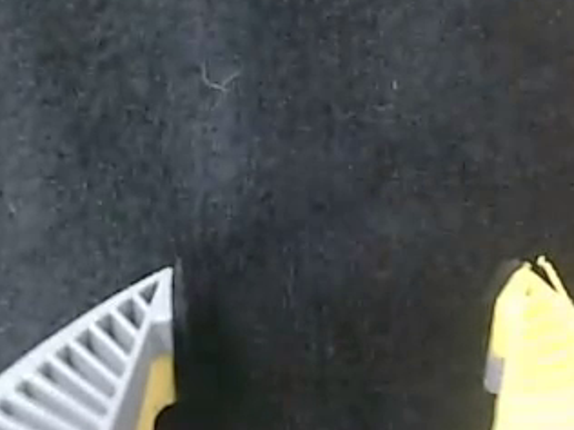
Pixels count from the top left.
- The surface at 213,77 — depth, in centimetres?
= 13.8
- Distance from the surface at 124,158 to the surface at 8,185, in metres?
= 0.020
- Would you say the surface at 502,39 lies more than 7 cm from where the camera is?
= yes
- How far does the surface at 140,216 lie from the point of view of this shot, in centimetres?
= 13.7
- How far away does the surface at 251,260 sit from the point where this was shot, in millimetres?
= 137
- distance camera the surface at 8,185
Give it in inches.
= 5.3
